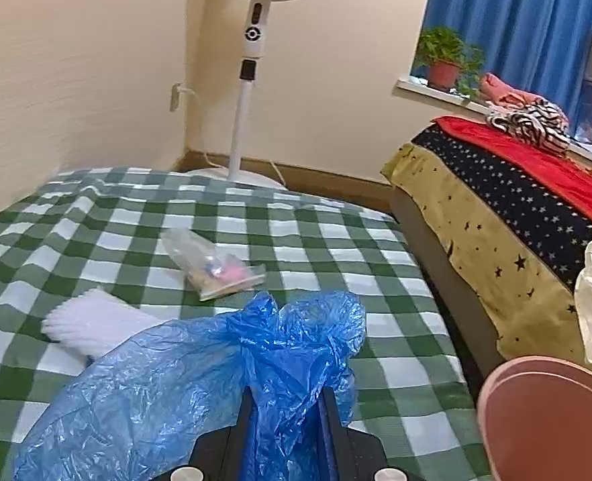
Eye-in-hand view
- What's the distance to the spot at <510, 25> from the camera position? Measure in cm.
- Around 189.5 centimeters.
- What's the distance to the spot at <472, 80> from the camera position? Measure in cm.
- Around 184.1 centimeters.
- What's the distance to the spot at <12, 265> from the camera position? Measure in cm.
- Around 30.5 centimeters.
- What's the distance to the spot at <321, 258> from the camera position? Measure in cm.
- Around 42.5 centimeters.
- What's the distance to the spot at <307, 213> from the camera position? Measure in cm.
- Around 51.0 centimeters.
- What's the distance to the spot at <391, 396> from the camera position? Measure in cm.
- Around 26.5 centimeters.
